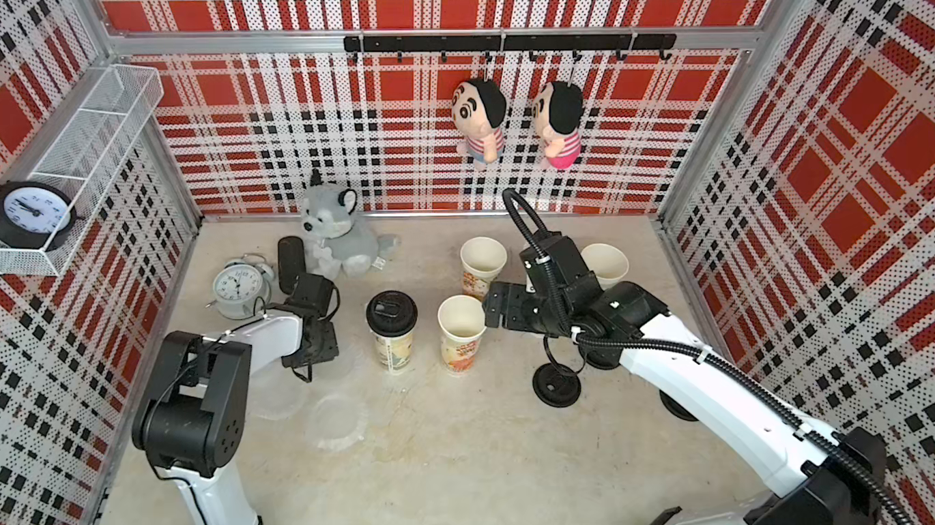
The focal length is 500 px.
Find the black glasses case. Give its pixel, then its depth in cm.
(290, 249), 115.0 cm
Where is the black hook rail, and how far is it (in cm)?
(620, 43), 90.4 cm
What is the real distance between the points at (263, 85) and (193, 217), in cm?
41.5
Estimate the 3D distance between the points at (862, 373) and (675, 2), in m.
0.674
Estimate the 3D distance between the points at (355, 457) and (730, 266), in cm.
85.5
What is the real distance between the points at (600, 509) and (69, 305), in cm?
94.1
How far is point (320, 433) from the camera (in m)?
0.897
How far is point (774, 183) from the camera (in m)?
0.923
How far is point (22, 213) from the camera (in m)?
0.645
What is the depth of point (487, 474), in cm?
85.4
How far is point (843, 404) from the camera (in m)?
0.777
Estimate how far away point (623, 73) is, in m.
0.997
